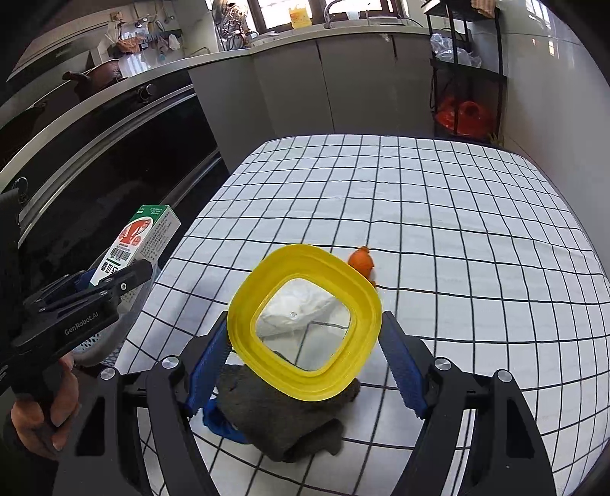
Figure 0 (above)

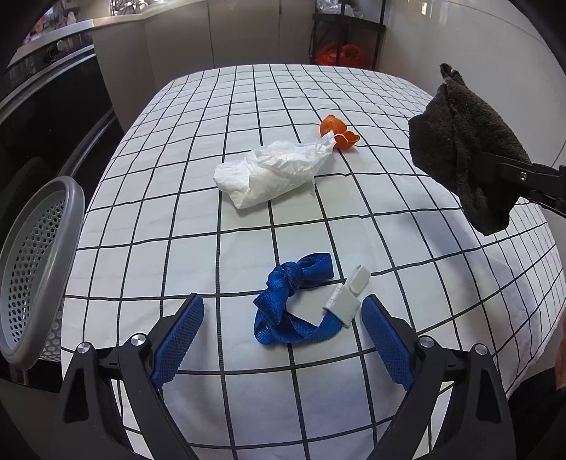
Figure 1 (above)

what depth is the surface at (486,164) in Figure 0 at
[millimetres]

I'd say 323 mm.

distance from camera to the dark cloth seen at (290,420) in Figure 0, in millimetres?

Approximately 112 mm.

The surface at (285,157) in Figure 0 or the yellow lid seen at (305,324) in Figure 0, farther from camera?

My answer is the surface at (285,157) in Figure 0.

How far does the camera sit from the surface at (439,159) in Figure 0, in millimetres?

Roughly 353 mm.

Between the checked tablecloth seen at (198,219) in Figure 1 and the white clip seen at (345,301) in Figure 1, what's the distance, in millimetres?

~118 mm

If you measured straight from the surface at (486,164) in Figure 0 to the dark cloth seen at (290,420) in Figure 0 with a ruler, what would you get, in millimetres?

Somewhere around 496 mm.

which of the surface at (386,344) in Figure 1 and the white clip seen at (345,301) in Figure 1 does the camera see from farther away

Looks like the white clip seen at (345,301) in Figure 1.

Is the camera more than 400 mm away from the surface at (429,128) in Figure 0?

yes

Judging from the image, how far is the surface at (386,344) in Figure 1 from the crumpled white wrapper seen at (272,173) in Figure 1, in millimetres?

Approximately 129 mm.

